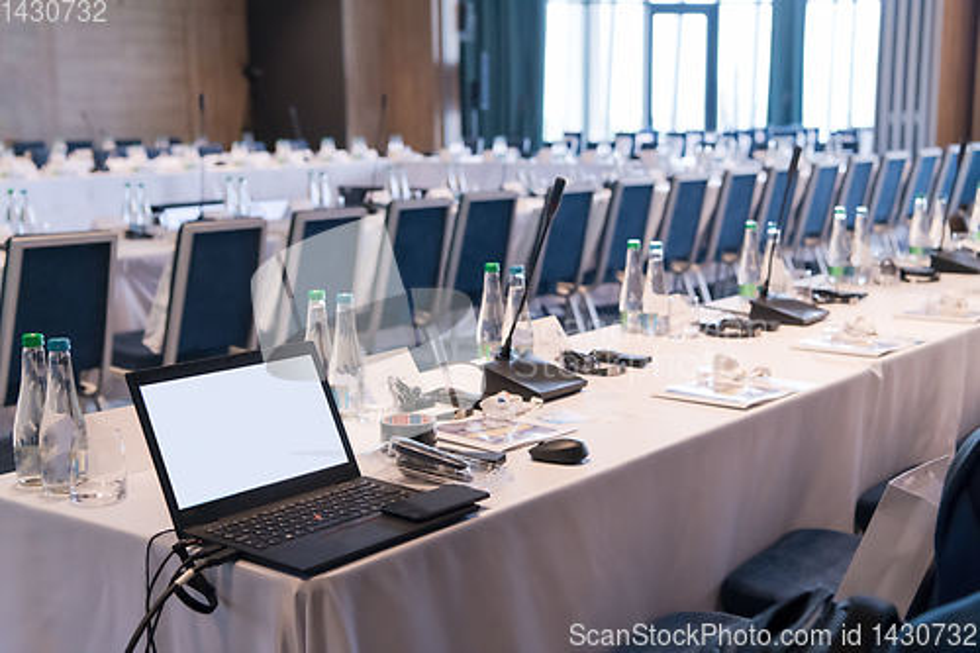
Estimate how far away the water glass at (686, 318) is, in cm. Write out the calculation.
Edge pixels: (684, 294), (684, 337)
Real size across the line of sight ≈ 10.5 cm
Size in the image = 337 - 294 = 43 px
Focal length ≈ 1070 px
Distance = focal length · real size / size in the image = 1070 · 10.5 / 43 = 261.3 cm
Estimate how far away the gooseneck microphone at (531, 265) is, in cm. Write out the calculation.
Edge pixels: (560, 177), (503, 360)
Real size across the line of sight ≈ 34.9 cm
Size in the image = √((560 - 503)² + (360 - 177)²) = 192 px
Distance = focal length · real size / size in the image = 1070 · 34.9 / 192 = 194.5 cm
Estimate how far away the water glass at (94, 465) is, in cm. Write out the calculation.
Edge pixels: (90, 424), (90, 506)
Real size across the line of sight ≈ 11.5 cm
Size in the image = 506 - 424 = 82 px
Distance = focal length · real size / size in the image = 1070 · 11.5 / 82 = 150.1 cm
